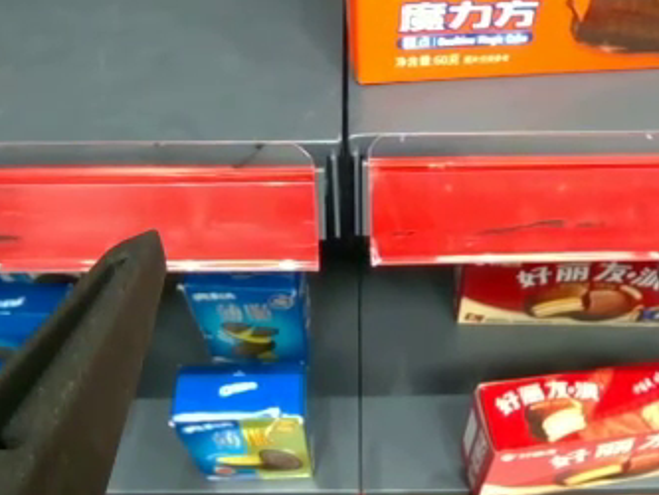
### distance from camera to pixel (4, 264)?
about 25.6 centimetres

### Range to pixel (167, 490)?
about 56.8 centimetres

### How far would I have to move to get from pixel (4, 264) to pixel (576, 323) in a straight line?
about 53.2 centimetres

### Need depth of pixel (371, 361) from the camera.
about 63.1 centimetres

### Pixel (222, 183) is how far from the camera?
about 23.7 centimetres

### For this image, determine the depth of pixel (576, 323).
about 63.0 centimetres

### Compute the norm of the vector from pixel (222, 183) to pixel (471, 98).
about 9.9 centimetres

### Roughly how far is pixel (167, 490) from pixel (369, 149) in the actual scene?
about 44.4 centimetres

